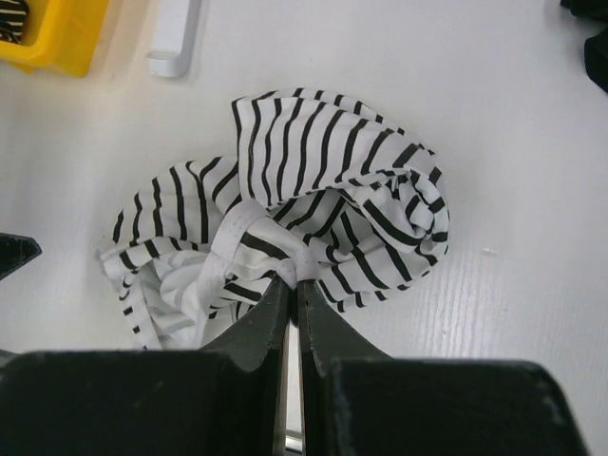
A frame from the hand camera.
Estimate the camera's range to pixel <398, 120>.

31.2 cm

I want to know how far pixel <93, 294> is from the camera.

33.7 cm

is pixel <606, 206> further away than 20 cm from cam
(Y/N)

Y

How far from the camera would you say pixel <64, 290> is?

34.1 cm

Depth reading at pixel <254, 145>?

28.2 cm

